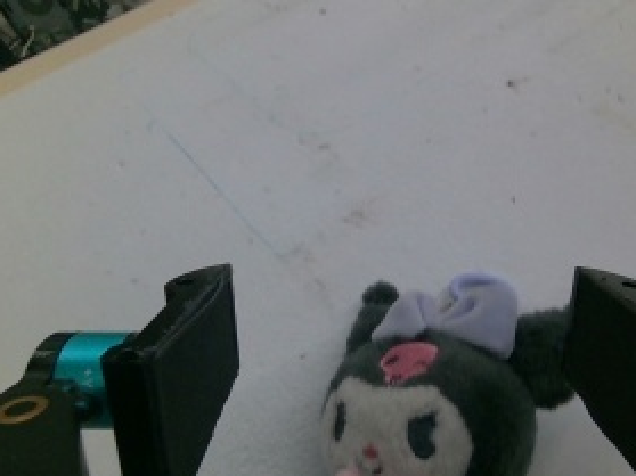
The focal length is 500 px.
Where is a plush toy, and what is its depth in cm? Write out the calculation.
Position in the image: (447, 372)
Edge pixels: (326, 401), (534, 427)
Size in pixels = √((534 - 326)² + (427 - 401)²) = 210 px
Physical size ≈ 6.0 cm
Distance = focal length × physical size / size in pixels = 500 × 6.0 / 210 = 14.3 cm
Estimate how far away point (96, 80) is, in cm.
34.3
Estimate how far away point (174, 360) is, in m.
0.076
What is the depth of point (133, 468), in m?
0.072
